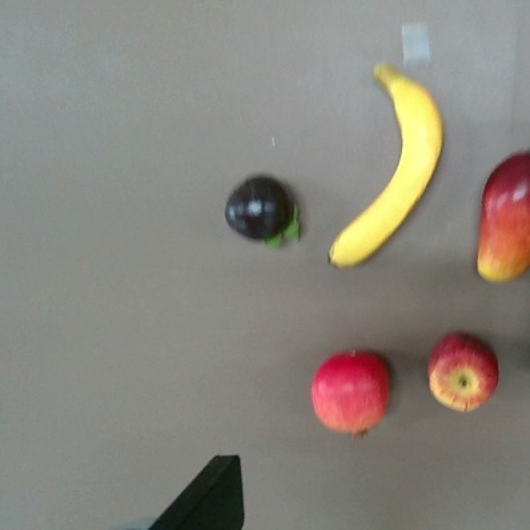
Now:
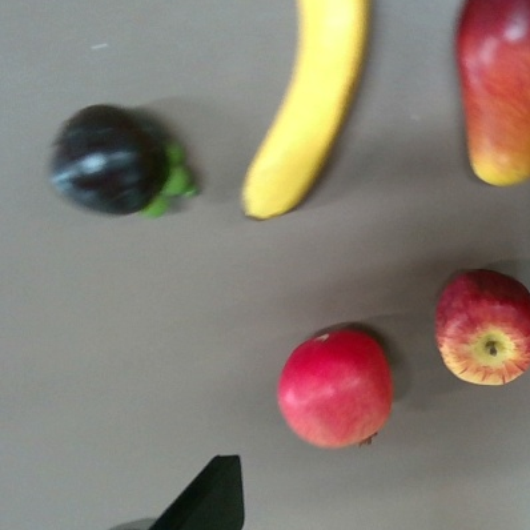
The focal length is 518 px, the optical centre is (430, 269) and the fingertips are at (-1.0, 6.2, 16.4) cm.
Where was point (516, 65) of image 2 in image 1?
[515, 213]
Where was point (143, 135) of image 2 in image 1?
[284, 197]
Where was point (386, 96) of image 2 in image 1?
[434, 210]
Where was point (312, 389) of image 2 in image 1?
[338, 383]
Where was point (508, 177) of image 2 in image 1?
[496, 277]
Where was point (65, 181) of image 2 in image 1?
[235, 213]
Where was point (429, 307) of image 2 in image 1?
[426, 351]
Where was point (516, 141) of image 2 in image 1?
[505, 256]
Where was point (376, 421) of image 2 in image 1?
[374, 417]
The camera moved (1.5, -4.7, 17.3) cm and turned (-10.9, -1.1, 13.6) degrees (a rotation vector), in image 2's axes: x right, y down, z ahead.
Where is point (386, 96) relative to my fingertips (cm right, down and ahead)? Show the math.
Same point in image 1: (434, 210)
Lens distortion: small
Corrected for the turn = (434, 210) rotated by (10.9, 1.1, -13.6) degrees = (418, 107)
Disparity in x = 418 − 386 = 32 px
Pixels from centre = 418 − 430 = -12 px
Depth = (focal length × move right − pixels from centre × move ahead) / disparity = (518 × 1.5 − (-12) × 17.3) / 32 = (777 − (-207.6)) / 32 = 984.6 / 32 = 30.8 cm
Right of the camera = (x − centre x) × depth / focal length = (386 − 430) × 30.8 / 518 = -2.6 cm
Down from the camera = (y − centre y) × depth / focal length = (96 − 269) × 30.8 / 518 = -10.3 cm
Offset = (right, down, depth) − fingertips = (-2.6, -10.3, 30.8) − (-1.0, 6.2, 16.4) = (-1.6, -16.5, 14.4) cm
Is that point where the fingertips would close? no
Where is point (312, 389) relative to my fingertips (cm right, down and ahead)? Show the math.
Same point in image 1: (338, 383)
Lens distortion: small
Corrected for the turn = (338, 383) rotated by (10.9, 1.1, -13.6) degrees = (367, 300)
Disparity in y = 300 − 389 = -89 px
Pixels from centre = 300 − 269 = 31 px
Depth = (focal length × move down − pixels from centre × move ahead) / disparity = (518 × (-4.7) − 31 × 17.3) / (-89) = (-2434.6 − 536.3) / (-89) = -2970.9 / (-89) = 33.4 cm
Right of the camera = (x − centre x) × depth / focal length = (312 − 430) × 33.4 / 518 = -7.6 cm
Down from the camera = (y − centre y) × depth / focal length = (389 − 269) × 33.4 / 518 = 7.7 cm
Offset = (right, down, depth) − fingertips = (-7.6, 7.7, 33.4) − (-1.0, 6.2, 16.4) = (-6.6, 1.5, 17.0) cm
Is that point where the fingertips would close? no
